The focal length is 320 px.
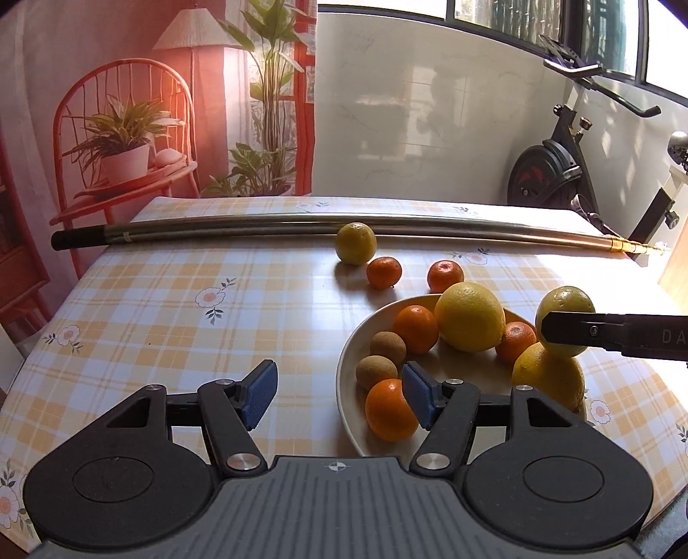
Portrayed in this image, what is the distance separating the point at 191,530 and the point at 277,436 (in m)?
0.171

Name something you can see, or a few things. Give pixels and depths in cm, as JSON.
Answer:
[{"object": "plate", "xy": [344, 387], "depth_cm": 20.7}, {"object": "yellow-green lemon", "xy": [356, 242], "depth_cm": 33.4}, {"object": "desk", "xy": [194, 310], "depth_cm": 28.9}]

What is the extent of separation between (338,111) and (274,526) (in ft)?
4.758

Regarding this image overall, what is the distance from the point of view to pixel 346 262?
0.348m

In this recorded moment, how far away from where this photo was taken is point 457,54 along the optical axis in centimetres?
107.7

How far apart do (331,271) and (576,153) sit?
1.185 metres

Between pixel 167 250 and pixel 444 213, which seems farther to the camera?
pixel 444 213

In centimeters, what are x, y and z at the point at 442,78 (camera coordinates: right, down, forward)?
(47.0, -95.0, 116.0)

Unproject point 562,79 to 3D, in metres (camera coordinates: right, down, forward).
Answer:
(1.158, -1.089, 1.079)

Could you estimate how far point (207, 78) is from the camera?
70.9 centimetres

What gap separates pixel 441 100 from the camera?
4.031 ft

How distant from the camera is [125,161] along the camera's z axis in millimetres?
650

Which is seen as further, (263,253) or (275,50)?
(275,50)

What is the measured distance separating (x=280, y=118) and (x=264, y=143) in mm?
110

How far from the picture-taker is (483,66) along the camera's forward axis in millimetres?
1106

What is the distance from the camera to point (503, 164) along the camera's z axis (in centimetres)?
141.0

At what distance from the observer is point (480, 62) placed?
109.2cm

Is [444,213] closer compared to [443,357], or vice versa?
[443,357]
